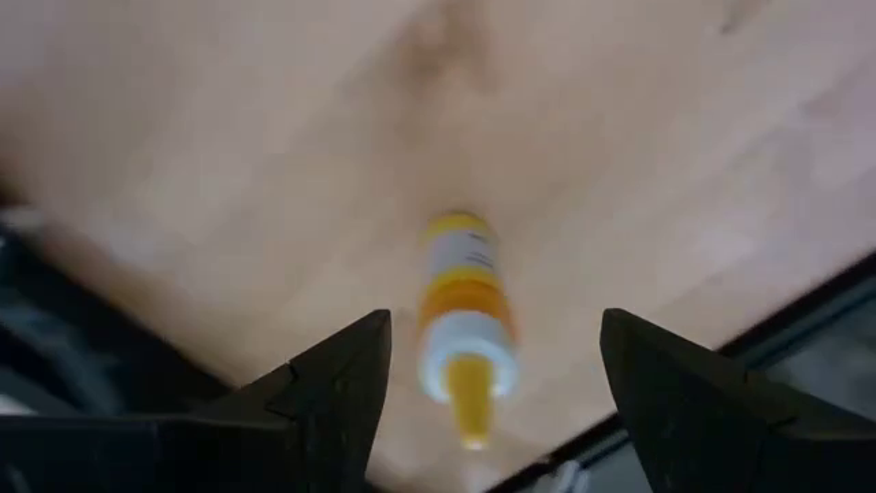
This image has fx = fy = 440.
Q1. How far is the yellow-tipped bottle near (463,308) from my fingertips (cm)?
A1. 3 cm

